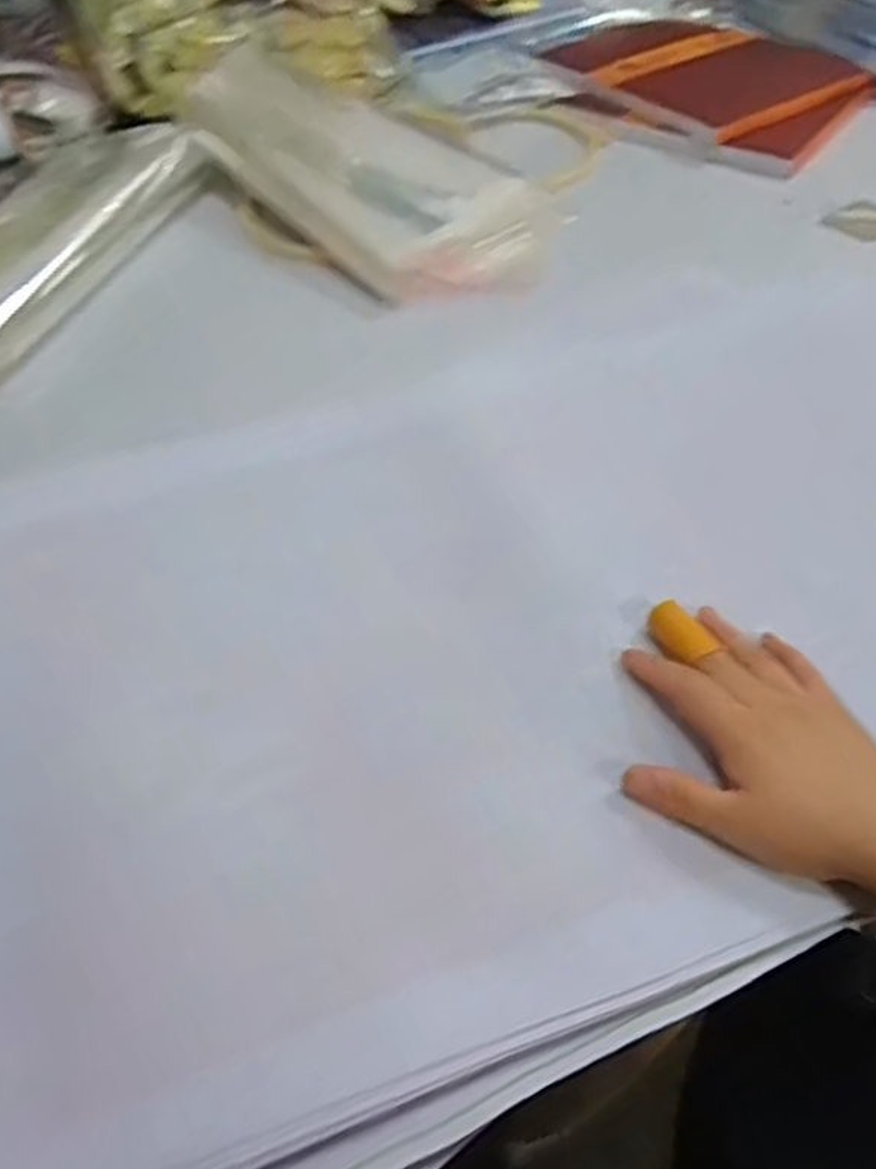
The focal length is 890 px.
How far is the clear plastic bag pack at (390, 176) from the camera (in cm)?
80.6
